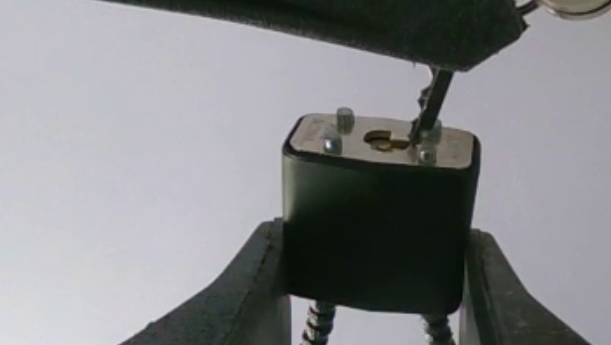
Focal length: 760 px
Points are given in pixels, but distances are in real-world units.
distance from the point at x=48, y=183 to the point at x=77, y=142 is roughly 5.2 cm
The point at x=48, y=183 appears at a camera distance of 78.7 cm.
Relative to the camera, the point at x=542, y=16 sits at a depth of 72.2 cm.
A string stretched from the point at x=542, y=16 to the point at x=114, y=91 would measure 42.7 cm.
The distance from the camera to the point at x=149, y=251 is 77.8 cm.
